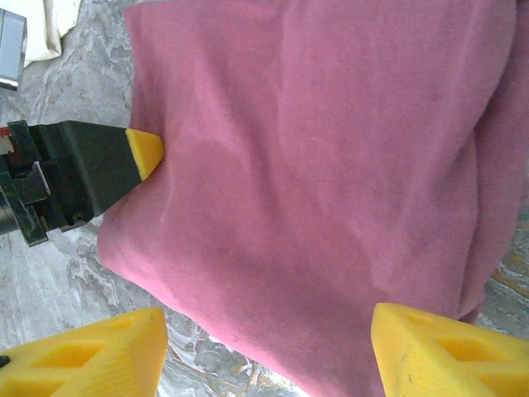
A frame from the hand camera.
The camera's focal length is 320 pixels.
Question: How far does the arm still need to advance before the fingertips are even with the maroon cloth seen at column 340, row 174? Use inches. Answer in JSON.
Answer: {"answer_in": 2.8}

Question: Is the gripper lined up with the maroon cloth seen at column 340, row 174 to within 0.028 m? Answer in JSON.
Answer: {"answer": false}

